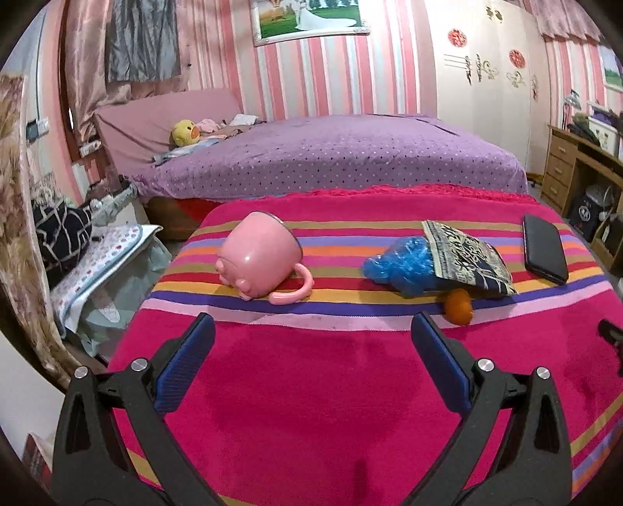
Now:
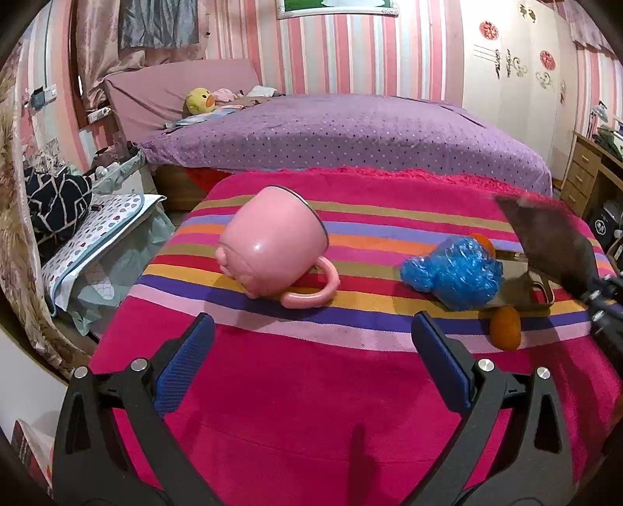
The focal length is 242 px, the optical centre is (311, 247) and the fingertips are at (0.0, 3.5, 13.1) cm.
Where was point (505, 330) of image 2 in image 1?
[458, 310]
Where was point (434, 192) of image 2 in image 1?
[394, 204]
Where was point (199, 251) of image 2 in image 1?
[199, 268]
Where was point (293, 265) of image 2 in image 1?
[276, 271]
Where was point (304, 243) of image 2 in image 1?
[283, 255]
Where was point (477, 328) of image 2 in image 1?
[435, 309]
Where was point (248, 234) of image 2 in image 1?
[240, 249]
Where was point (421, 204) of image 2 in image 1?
[382, 215]
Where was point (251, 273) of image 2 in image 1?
[244, 278]
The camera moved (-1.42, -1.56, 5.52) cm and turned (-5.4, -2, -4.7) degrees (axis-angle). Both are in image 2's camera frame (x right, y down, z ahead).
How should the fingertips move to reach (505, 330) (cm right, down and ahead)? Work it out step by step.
Same point in image 1: (458, 310)
Lens distortion: too large to triangulate
Depth ≈ 13.1 cm
Right of the camera ≈ 14.8 cm
Down from the camera ≈ 6.4 cm
Offset = (right, down, depth) − fingertips = (14.8, 6.4, 13.1) − (0.0, 3.5, 13.1) = (14.8, 2.9, 0.0) cm
Would the fingertips close on that exact spot? no
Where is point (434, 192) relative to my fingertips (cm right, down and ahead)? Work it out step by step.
Same point in image 1: (394, 204)
Lens distortion: too large to triangulate
Depth ≈ 28.6 cm
Right of the camera ≈ 16.4 cm
Down from the camera ≈ -7.3 cm
Offset = (right, down, depth) − fingertips = (16.4, -7.3, 28.6) − (0.0, 3.5, 13.1) = (16.4, -10.8, 15.5) cm
Would the fingertips close on that exact spot? no
